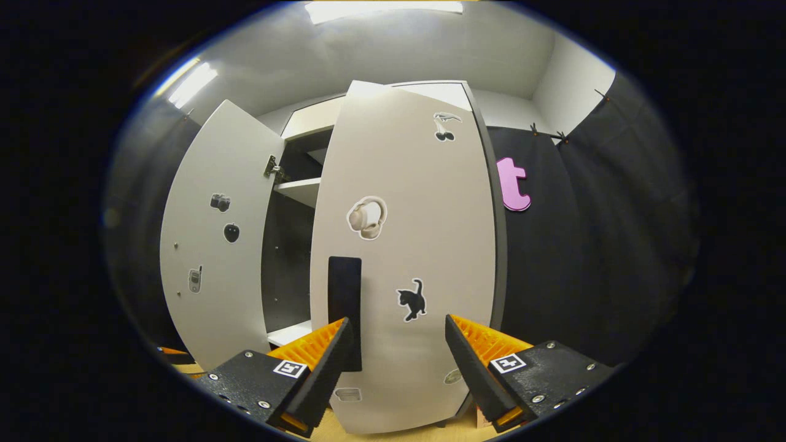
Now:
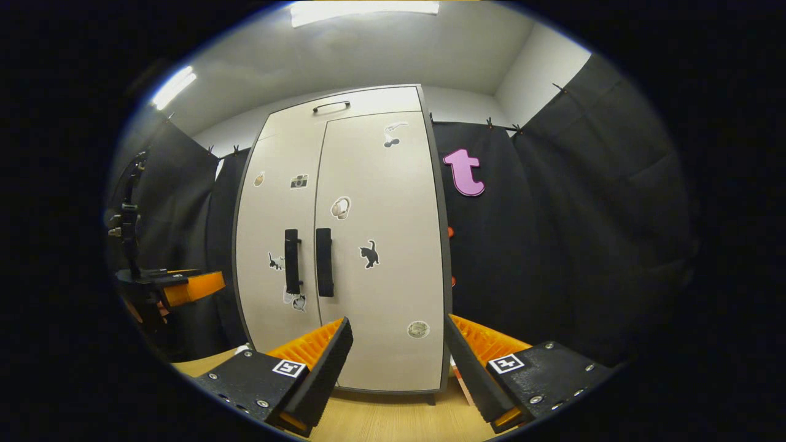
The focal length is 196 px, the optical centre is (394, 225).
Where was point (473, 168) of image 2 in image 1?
[519, 179]
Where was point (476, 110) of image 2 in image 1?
[515, 115]
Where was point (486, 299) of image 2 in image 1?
[521, 325]
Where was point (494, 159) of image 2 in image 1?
[541, 170]
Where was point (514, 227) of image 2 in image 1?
[560, 247]
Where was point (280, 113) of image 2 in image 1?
[305, 110]
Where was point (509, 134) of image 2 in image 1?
[555, 142]
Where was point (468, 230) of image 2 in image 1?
[512, 249]
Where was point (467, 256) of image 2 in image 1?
[508, 278]
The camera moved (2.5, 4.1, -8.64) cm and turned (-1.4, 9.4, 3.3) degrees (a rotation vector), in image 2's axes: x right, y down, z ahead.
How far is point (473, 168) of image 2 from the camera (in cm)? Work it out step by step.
In image 1: (519, 179)
Lens distortion: too large to triangulate
Depth by eye ≈ 87.3 cm
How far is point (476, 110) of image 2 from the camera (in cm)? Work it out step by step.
In image 1: (515, 115)
Lens distortion: too large to triangulate
Depth by eye ≈ 146.7 cm
